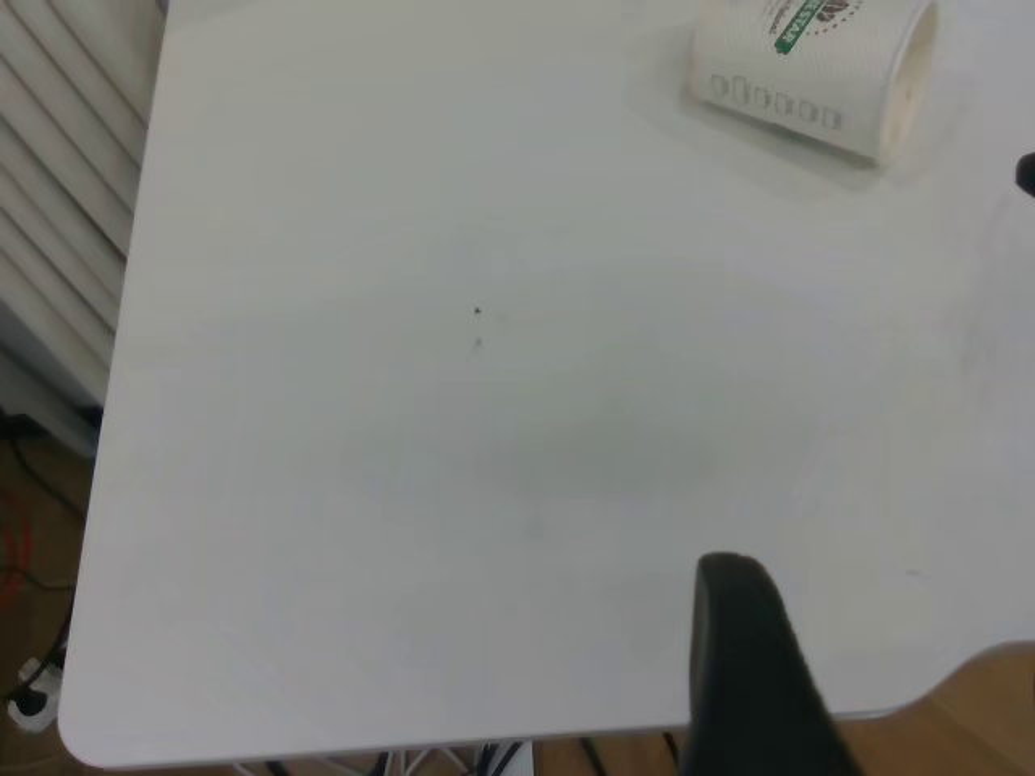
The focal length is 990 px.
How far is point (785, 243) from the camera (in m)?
0.553
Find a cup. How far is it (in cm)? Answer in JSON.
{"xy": [817, 63], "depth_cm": 52.4}
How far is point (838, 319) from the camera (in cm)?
52.8
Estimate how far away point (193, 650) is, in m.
0.494
